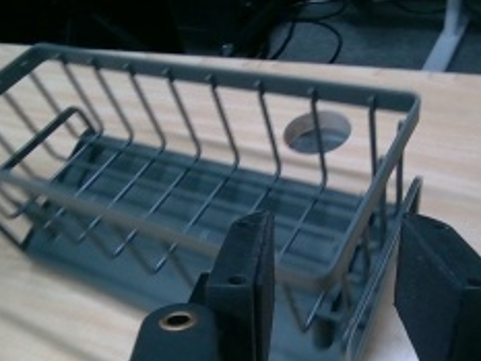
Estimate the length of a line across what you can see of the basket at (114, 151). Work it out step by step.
Actual size ≈ 13.4 cm
Opposite edges: (120, 298), (198, 66)
Size in pixels = √((198 − 120)² + (298 − 66)²) = 245 px
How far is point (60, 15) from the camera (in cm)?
133.4
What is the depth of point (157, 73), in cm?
22.9
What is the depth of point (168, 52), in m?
1.57
